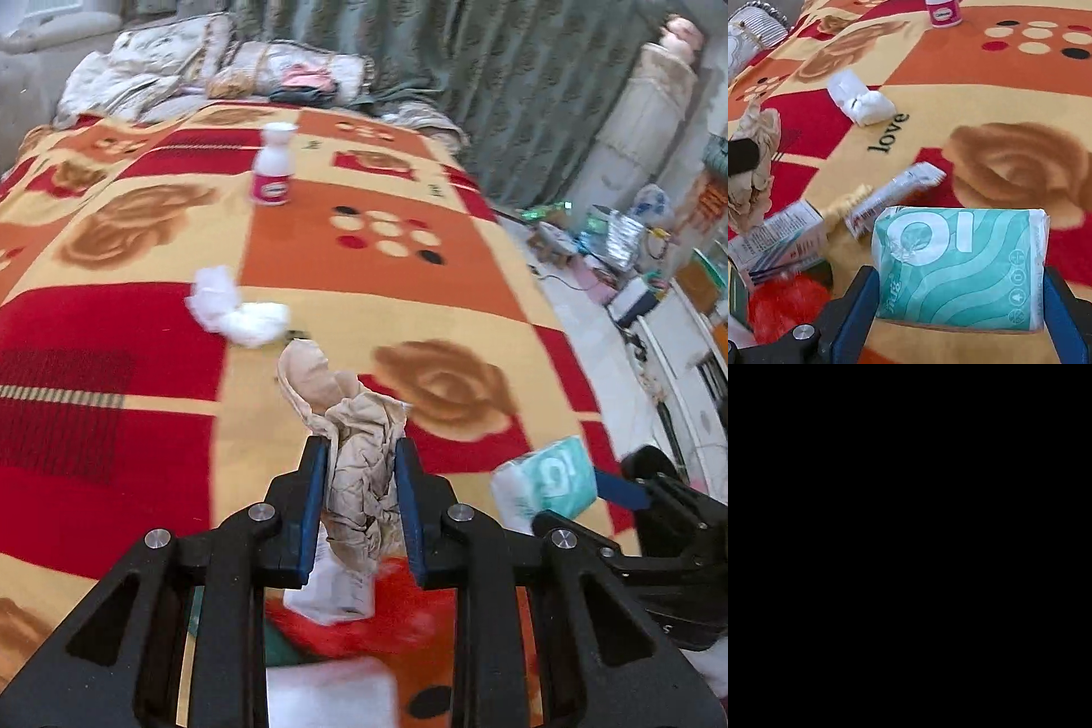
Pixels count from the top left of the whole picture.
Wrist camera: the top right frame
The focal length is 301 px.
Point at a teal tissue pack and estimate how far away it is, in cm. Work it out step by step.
Pixel: (961, 264)
Endpoints: (875, 268), (1043, 272)
Apparent span = √((1043 − 875)² + (272 − 268)²) = 168 px
Actual span ≈ 6.1 cm
Depth = focal length × actual span / apparent span = 301 × 6.1 / 168 = 10.9 cm
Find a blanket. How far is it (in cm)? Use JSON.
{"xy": [1048, 84], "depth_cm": 28.2}
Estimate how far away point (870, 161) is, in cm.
27.1
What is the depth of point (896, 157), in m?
0.266
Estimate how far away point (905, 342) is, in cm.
16.9
